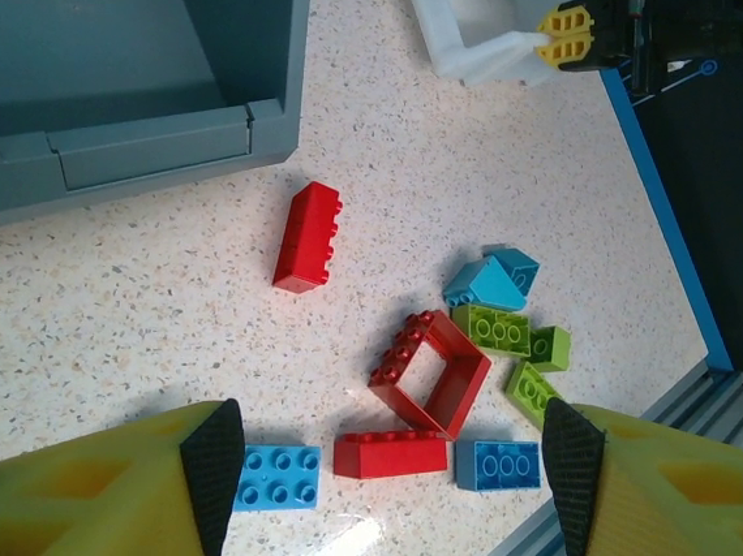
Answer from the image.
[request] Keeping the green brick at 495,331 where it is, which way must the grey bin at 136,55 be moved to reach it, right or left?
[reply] right
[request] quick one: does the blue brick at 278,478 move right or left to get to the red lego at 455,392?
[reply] right
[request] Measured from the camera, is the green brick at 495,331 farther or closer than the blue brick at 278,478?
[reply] farther
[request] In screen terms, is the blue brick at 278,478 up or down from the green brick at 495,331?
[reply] down
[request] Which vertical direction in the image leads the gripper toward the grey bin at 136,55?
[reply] up
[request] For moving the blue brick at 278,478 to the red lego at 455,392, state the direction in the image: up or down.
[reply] up
